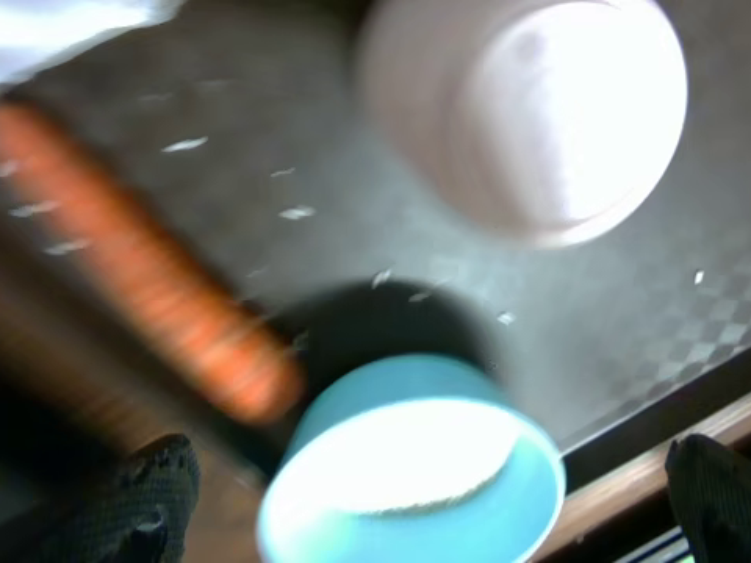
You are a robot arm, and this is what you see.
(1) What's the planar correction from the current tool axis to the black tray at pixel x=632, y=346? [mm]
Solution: right 92, then down 60
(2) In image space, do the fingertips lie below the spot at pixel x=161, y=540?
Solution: no
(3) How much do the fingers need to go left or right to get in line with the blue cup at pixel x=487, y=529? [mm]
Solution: right 24
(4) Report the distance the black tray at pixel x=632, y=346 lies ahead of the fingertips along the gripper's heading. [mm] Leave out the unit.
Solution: 130
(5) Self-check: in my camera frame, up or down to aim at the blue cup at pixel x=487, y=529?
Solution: down
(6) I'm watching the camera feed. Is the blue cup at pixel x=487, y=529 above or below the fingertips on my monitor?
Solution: below
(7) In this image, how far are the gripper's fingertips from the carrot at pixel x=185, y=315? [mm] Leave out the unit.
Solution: 114
